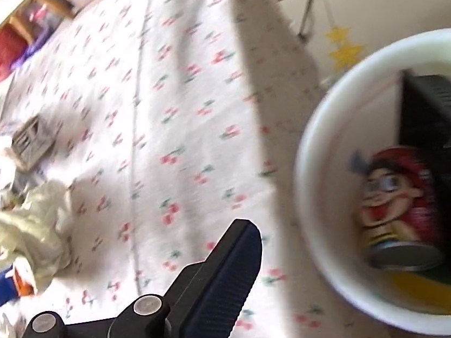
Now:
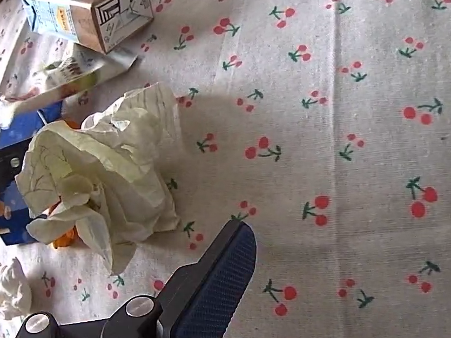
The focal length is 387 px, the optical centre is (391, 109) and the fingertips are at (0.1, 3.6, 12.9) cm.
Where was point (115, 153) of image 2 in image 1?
[27, 221]
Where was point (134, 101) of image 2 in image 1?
[36, 191]
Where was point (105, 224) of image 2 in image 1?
[28, 264]
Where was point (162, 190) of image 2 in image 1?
[60, 241]
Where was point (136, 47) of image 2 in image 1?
[48, 162]
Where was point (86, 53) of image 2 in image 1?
[21, 175]
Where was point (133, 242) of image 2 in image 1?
[49, 275]
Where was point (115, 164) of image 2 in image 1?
[27, 227]
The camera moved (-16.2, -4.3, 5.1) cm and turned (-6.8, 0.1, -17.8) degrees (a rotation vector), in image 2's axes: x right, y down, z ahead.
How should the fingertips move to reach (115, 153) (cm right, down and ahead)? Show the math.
Match in image 1: (27, 221)
Lens distortion: too large to triangulate
Depth ~ 13.2 cm
Right of the camera ~ -11.6 cm
Down from the camera ~ 1.9 cm
From the fingertips = (right, down, depth) - fingertips = (-11.6, 1.9, 13.2) - (0.1, 3.6, 12.9) = (-11.7, -1.7, 0.3) cm
Between the fingers? no
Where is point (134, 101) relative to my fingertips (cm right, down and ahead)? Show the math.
Match in image 1: (36, 191)
Lens distortion: too large to triangulate
Depth ~ 15.3 cm
Right of the camera ~ -12.1 cm
Down from the camera ~ -0.4 cm
From the fingertips = (right, down, depth) - fingertips = (-12.1, -0.4, 15.3) - (0.1, 3.6, 12.9) = (-12.2, -4.0, 2.4) cm
Between the fingers? no
